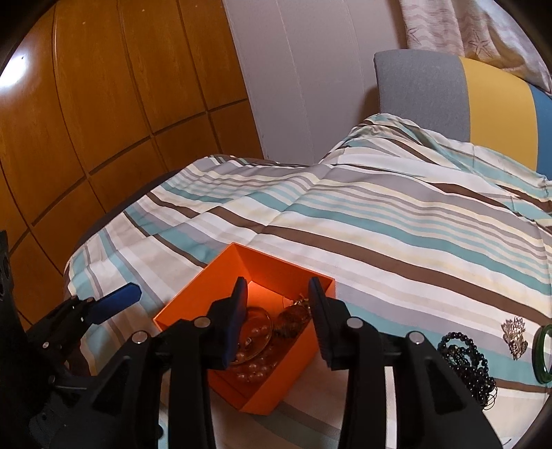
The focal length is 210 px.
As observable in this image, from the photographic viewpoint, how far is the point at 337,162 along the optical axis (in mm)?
421

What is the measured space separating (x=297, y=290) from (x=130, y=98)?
3.635 ft

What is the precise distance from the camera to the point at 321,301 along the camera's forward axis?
0.095m

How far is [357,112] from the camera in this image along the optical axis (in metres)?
0.981

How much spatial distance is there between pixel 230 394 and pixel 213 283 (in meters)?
0.097

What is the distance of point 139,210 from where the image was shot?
45.7 centimetres

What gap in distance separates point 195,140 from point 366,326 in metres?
1.248

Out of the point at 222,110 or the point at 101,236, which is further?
the point at 222,110

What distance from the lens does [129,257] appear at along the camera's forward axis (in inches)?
12.03

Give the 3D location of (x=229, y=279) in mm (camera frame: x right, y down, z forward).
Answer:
(-43, 44, 191)

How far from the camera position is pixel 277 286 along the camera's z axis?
187 mm

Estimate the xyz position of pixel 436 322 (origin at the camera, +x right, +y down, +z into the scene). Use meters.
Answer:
(0.138, 0.077, 0.130)

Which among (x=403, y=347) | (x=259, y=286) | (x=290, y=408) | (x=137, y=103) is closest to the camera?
(x=403, y=347)

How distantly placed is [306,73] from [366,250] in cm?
122.2

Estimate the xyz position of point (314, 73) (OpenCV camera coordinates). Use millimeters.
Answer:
(221, -909, 954)

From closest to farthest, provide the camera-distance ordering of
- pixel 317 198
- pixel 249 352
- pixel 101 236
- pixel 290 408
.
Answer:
pixel 290 408, pixel 249 352, pixel 317 198, pixel 101 236

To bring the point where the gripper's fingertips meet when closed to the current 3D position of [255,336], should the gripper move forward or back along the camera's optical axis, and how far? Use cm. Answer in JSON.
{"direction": "forward", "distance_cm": 3.1}

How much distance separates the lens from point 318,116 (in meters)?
1.135

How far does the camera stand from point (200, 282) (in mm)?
165

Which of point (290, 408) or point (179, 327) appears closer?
point (179, 327)

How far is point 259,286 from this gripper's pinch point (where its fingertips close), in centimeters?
8.4

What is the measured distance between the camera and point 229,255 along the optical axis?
187mm

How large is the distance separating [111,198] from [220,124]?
78.5 cm

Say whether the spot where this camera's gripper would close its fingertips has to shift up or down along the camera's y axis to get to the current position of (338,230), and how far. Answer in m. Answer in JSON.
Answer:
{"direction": "up", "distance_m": 0.038}

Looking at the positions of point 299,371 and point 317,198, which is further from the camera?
point 317,198

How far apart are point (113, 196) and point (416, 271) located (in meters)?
1.105

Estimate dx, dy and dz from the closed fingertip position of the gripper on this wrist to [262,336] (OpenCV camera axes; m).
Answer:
(-0.012, 0.049, 0.030)
